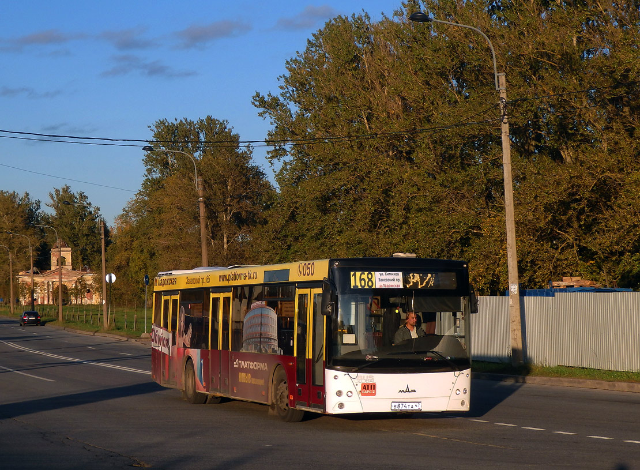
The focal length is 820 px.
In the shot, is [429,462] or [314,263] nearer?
[429,462]

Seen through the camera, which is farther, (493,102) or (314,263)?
(493,102)

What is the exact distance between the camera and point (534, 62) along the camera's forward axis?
31.2 m

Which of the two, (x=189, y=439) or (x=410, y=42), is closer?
(x=189, y=439)

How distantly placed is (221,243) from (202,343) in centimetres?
4990

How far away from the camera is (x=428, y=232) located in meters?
34.7

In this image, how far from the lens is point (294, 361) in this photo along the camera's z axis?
1262cm

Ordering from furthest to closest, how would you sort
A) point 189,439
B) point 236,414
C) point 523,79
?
point 523,79
point 236,414
point 189,439

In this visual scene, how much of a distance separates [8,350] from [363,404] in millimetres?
31007

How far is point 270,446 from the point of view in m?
10.4

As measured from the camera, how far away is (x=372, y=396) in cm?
1152

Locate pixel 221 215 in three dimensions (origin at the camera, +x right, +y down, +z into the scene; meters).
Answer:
(-7.94, -1.53, 65.94)

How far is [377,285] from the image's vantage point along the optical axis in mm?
11961

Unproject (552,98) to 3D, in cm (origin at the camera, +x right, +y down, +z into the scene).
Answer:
(853, -502, 3019)

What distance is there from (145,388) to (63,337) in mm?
34683

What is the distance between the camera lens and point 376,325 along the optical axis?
1179 centimetres

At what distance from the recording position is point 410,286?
39.8 ft

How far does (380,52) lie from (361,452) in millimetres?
38534

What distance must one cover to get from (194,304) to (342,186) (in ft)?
90.9

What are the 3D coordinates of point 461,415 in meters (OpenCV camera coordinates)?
(2.36, 3.01, 13.70)

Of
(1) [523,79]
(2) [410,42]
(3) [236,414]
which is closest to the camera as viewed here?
(3) [236,414]

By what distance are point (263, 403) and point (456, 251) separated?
885 inches

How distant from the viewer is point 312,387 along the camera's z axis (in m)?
12.0
